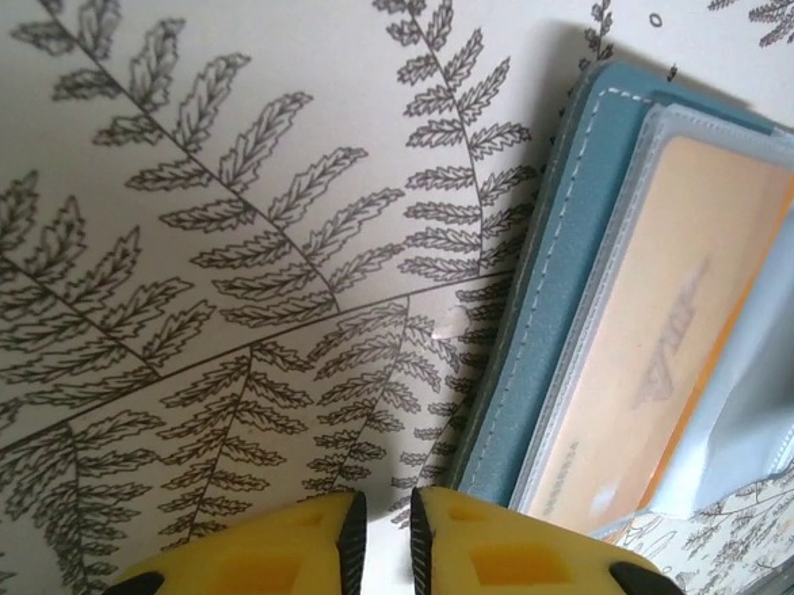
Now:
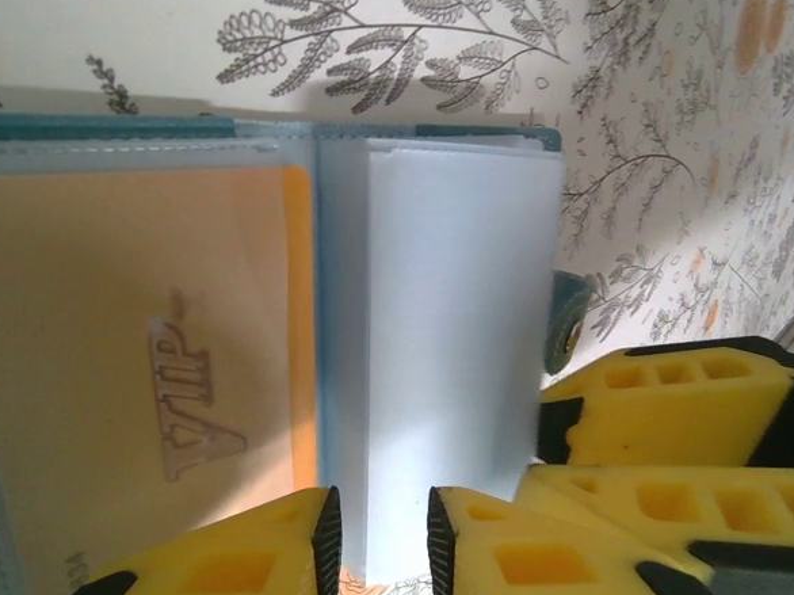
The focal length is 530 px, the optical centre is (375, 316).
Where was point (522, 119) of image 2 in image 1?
out of view
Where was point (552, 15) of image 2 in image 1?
out of view
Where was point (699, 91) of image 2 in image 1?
out of view
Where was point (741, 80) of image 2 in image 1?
out of view
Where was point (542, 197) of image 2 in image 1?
out of view
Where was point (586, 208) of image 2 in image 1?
out of view
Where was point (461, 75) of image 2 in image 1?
out of view
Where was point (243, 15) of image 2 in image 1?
out of view
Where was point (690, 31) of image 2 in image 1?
out of view
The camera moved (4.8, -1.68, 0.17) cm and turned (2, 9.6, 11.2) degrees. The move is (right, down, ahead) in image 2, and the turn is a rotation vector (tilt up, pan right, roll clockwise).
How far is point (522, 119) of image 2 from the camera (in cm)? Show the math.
Same point in image 1: out of view, so can't triangulate
Depth ≈ 14.7 cm
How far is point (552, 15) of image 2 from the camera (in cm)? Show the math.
Same point in image 1: out of view, so can't triangulate
Depth ≈ 14.4 cm
